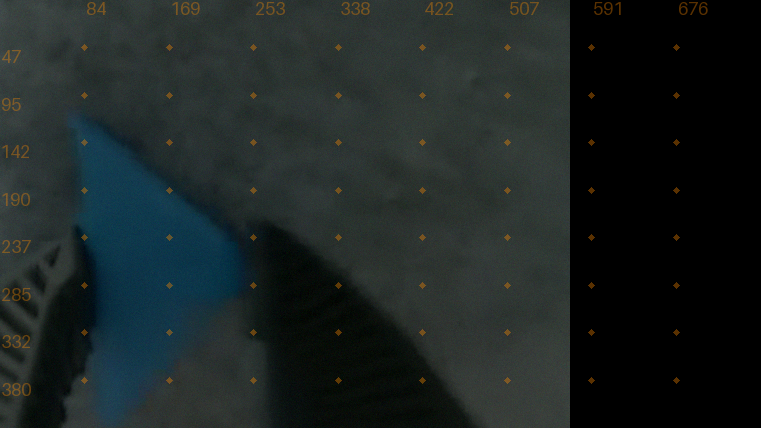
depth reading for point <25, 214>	114 mm
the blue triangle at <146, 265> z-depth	115 mm
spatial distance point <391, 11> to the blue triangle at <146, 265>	50 mm
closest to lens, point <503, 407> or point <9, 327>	Point <9, 327>
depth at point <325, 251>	127 mm
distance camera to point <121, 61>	109 mm
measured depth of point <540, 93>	124 mm
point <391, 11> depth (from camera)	114 mm
